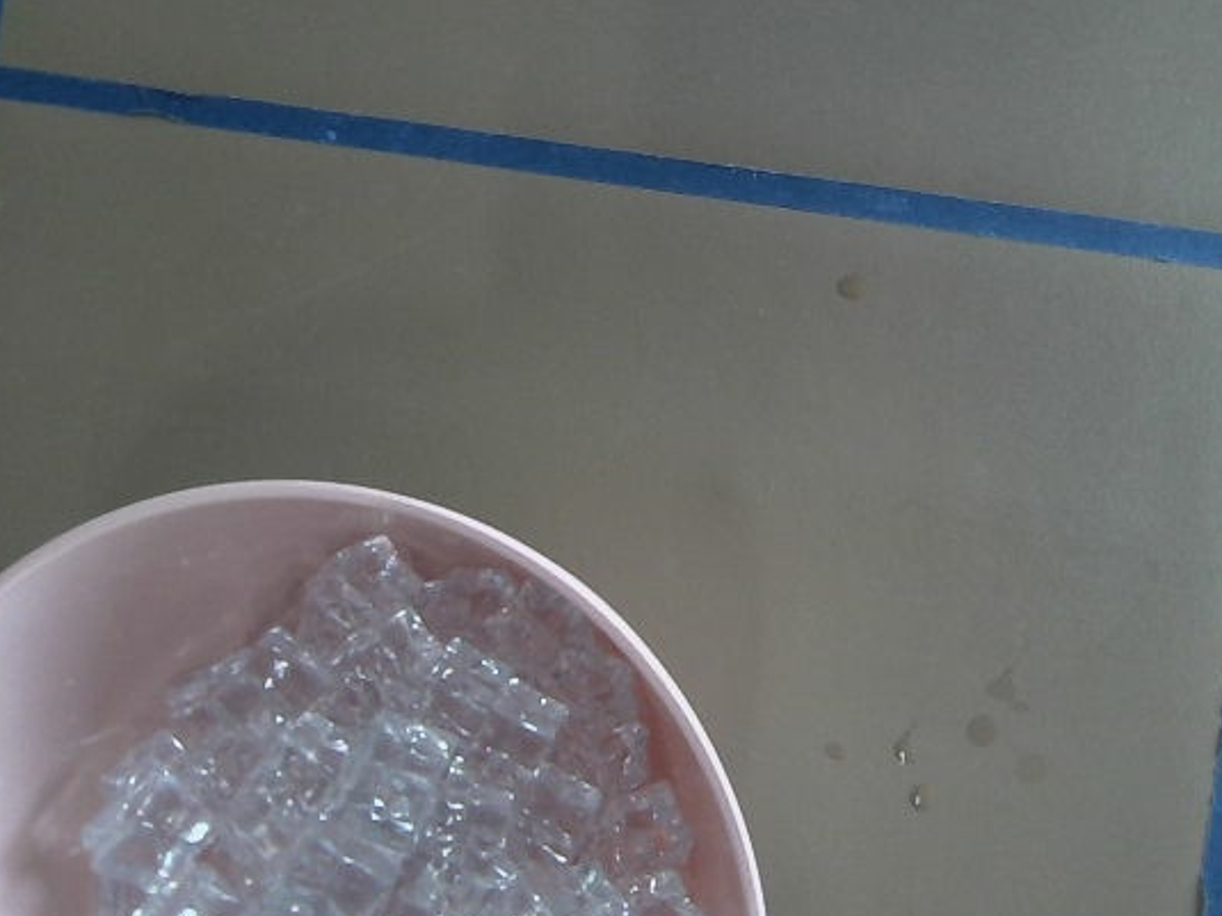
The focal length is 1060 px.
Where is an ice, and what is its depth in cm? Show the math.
Location: (414, 770)
Endpoints: (140, 742), (647, 742)
Apparent span = 647 − 140 = 507 px
Actual span ≈ 13.5 cm
Depth = focal length × actual span ÷ apparent span = 1060 × 13.5 ÷ 507 = 28.2 cm
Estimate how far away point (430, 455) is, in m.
0.32
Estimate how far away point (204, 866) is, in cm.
26.4
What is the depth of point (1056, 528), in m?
0.31
